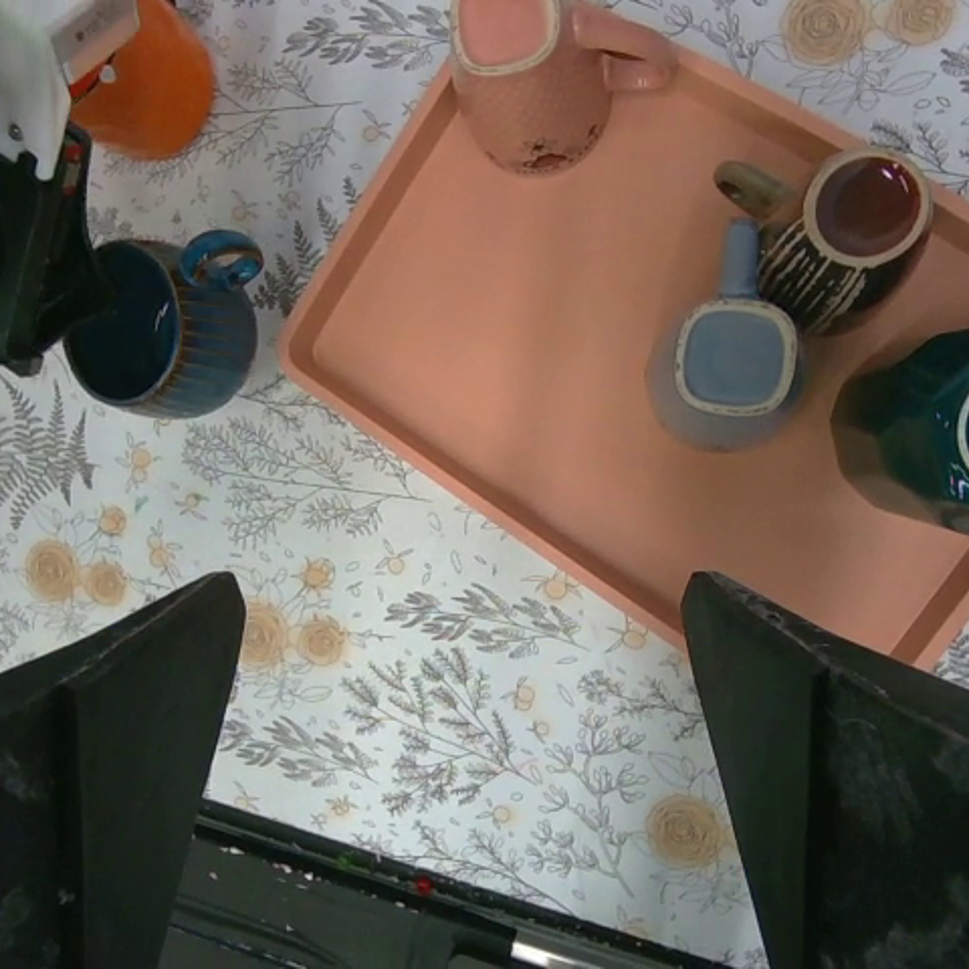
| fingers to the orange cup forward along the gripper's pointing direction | 33.7 cm |
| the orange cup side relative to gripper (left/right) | Left |
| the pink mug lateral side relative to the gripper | Right |
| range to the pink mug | 30.4 cm |
